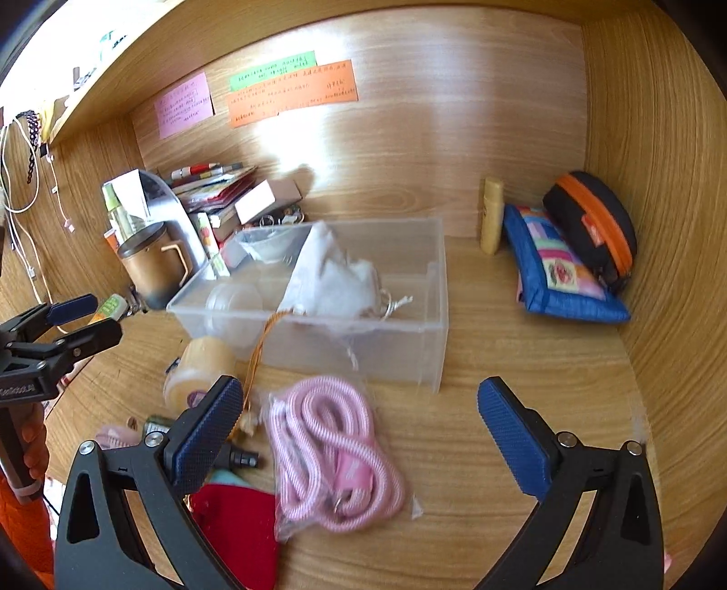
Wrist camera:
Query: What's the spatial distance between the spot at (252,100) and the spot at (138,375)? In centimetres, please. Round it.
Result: approx. 41 cm
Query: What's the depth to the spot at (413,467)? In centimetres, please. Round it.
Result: approx. 17 cm
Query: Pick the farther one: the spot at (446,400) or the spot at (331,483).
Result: the spot at (446,400)
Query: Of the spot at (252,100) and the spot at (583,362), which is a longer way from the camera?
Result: the spot at (252,100)
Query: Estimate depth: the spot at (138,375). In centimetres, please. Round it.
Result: approx. 26 cm
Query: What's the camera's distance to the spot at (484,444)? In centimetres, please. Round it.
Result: approx. 17 cm
